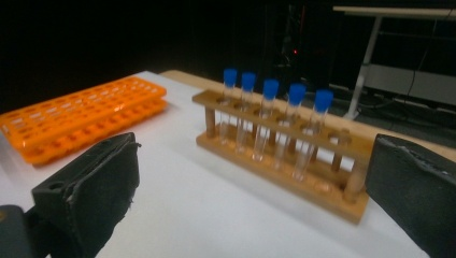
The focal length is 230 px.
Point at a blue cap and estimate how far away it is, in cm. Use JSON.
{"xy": [324, 99], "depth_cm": 22.8}
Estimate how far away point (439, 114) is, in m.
1.673
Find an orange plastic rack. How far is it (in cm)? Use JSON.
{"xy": [56, 126], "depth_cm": 33.8}
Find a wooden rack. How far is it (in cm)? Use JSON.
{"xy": [331, 187], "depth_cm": 27.3}
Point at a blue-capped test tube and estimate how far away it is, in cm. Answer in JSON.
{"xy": [271, 83], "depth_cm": 26.0}
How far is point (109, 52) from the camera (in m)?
1.188
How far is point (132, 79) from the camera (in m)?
0.501
